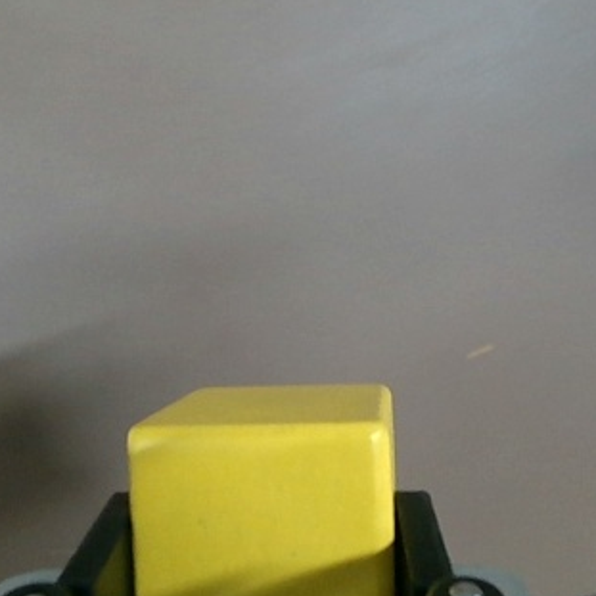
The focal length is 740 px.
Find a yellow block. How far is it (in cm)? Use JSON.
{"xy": [261, 483], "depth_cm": 13.2}
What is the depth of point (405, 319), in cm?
49.5
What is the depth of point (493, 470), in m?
0.52
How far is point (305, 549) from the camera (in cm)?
13.1
